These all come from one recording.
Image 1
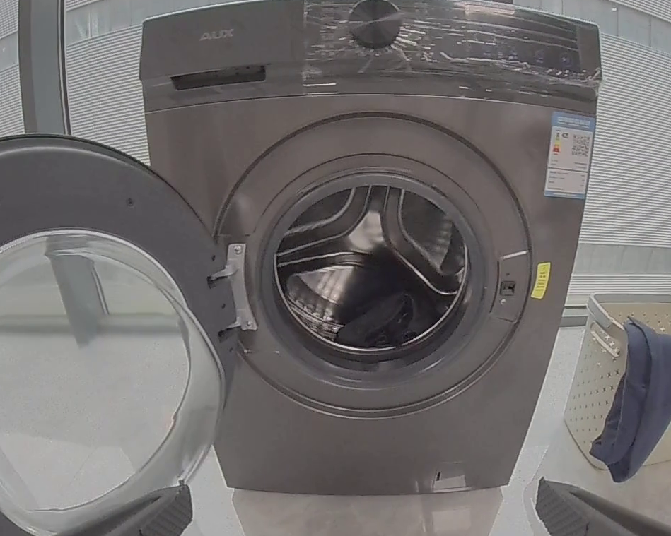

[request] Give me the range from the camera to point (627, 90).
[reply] 104.6 centimetres
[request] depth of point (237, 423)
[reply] 59.4 centimetres
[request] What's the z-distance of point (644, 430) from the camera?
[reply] 48.8 centimetres
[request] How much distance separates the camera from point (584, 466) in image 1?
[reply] 65.5 centimetres
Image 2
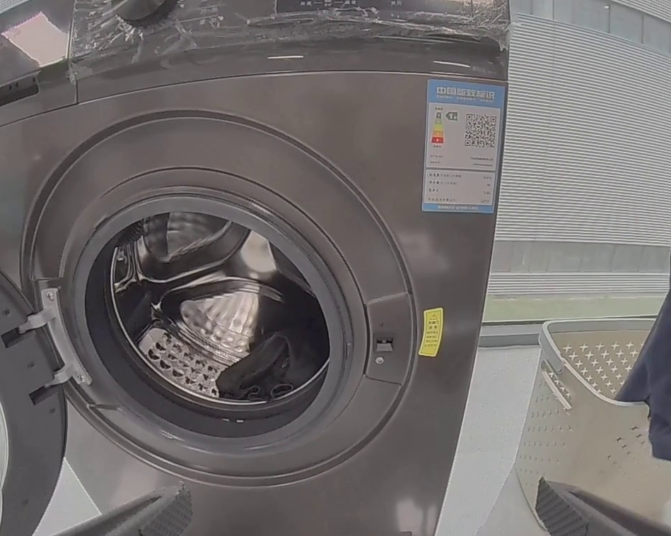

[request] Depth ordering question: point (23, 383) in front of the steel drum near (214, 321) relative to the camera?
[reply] Yes
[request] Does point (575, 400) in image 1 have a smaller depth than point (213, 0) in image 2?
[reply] No
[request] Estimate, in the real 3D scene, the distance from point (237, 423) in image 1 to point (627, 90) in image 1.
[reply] 161.8 centimetres
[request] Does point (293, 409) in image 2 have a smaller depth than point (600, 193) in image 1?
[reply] Yes
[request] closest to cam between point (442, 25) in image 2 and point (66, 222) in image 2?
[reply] Point (442, 25) in image 2
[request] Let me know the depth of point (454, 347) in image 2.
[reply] 35.4 centimetres
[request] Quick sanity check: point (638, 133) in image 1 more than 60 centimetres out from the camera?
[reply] Yes
